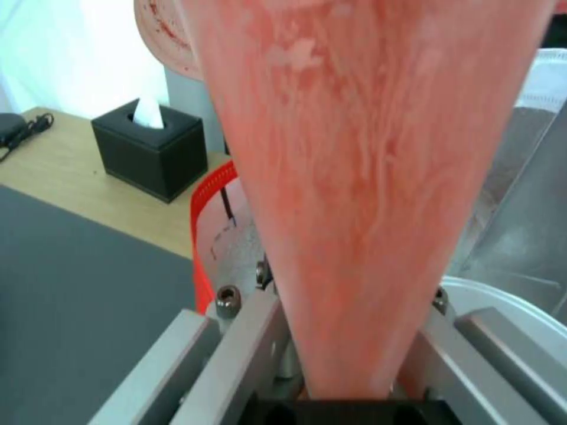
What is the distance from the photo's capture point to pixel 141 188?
23.45 inches

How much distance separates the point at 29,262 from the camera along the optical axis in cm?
46.5

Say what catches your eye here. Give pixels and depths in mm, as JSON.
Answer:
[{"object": "translucent red wall", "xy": [378, 177], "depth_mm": 48}, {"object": "black tissue box", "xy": [150, 147], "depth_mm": 529}]

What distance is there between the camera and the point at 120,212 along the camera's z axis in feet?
1.82

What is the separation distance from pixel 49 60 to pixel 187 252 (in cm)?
71.0

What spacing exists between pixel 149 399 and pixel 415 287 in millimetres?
59

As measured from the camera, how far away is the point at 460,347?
68 millimetres

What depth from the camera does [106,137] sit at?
1.907 ft

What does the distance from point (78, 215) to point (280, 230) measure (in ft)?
2.05

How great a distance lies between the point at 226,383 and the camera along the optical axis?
0.06 metres

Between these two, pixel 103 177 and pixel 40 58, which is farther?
pixel 40 58

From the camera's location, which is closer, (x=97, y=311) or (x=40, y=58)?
(x=97, y=311)

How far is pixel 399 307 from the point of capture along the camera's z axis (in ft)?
0.19

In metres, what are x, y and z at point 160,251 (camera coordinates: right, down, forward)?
(-0.208, 0.051, 0.480)

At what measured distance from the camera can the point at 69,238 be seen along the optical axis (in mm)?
503

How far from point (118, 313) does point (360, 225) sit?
44.2 cm

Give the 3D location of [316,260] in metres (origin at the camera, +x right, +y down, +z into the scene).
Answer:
(0.006, 0.007, 0.056)

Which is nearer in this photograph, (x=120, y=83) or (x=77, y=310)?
(x=77, y=310)
